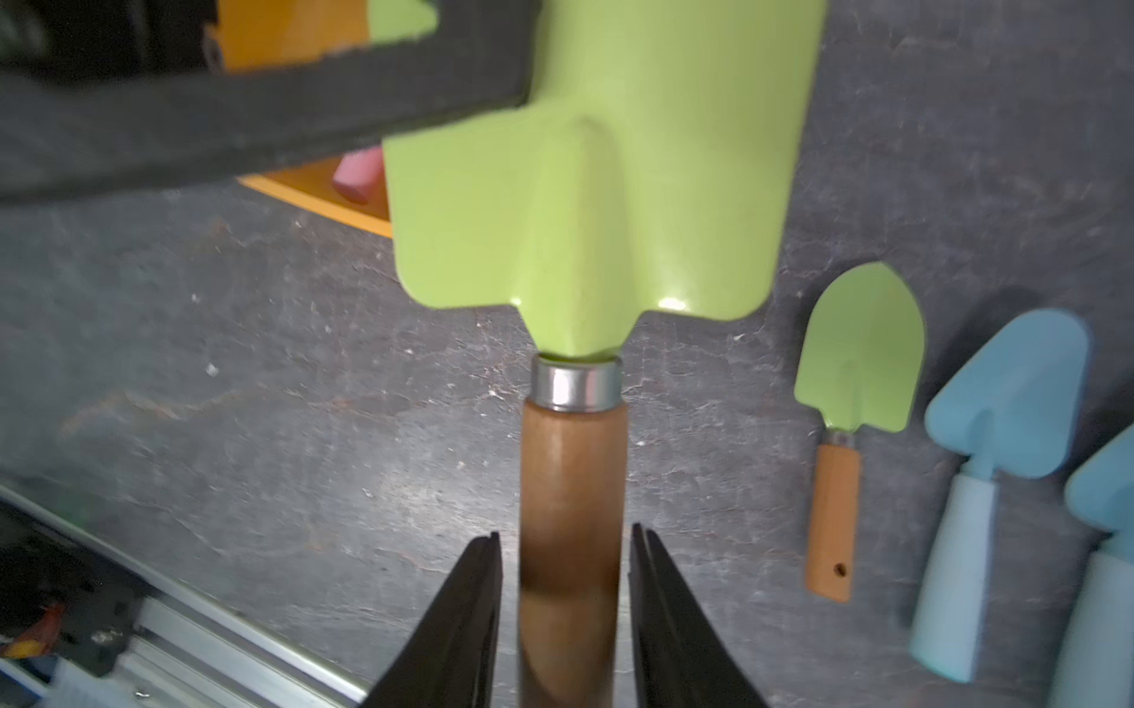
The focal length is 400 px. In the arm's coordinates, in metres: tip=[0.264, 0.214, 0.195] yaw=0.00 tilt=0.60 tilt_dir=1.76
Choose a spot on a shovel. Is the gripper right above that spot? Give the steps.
Shovel: at (864, 343)
Where the gripper would land: (561, 570)
Gap right in the image ≈ 0.173 m
Gap up in the image ≈ 0.073 m
Image right, in the arm's axes = (cos(yaw), sin(yaw)) = (cos(0.00), sin(0.00)) = (1.000, 0.000)
Image up, in the arm's axes = (-sin(yaw), cos(yaw)) = (0.000, 1.000)
Move = gap right × image right + gap up × image up = 0.173 × (1.000, 0.000) + 0.073 × (0.000, 1.000) = (0.173, 0.073) m
Target = tip + move = (0.264, 0.214) + (0.173, 0.073) = (0.437, 0.287) m
Length of the move = √(0.173² + 0.073²) = 0.188 m
Lined up (within 0.02 m)? 0.188 ≥ 0.02, so no
